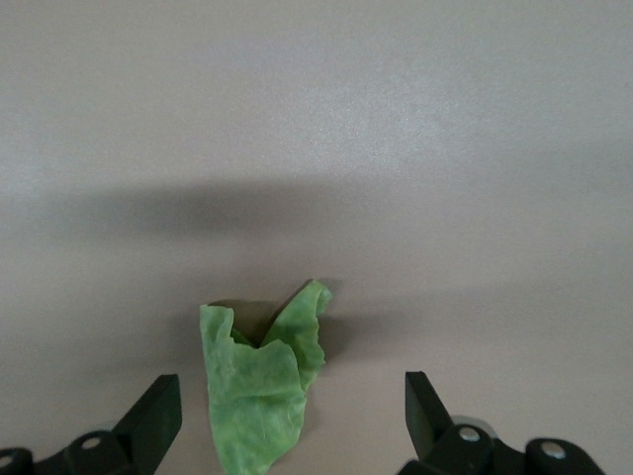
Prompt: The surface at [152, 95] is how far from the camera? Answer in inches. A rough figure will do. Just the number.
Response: 8

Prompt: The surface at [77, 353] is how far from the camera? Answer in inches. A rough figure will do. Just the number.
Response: 9

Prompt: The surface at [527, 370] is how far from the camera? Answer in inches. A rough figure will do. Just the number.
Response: 10

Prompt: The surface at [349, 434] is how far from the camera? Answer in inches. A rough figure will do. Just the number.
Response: 10

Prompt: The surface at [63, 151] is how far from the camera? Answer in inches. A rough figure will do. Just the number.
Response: 9

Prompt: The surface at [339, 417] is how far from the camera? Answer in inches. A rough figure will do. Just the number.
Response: 10

